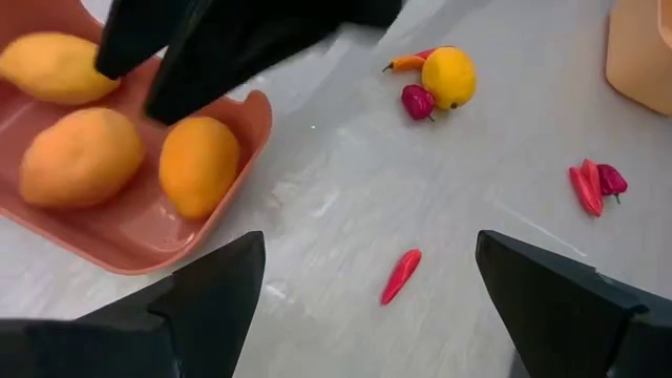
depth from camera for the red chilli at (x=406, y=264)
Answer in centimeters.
The camera is separated from the red chilli at (x=406, y=264) by 29.3 centimeters.
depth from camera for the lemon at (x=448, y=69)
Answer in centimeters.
The camera is separated from the lemon at (x=448, y=69) by 33.8 centimeters.
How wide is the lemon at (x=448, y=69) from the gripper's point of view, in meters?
To fit around the lemon at (x=448, y=69), the fingers should spread 0.052 meters.
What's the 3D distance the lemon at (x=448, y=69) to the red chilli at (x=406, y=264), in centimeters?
The actual distance between the lemon at (x=448, y=69) and the red chilli at (x=406, y=264) is close to 19.6 centimeters.
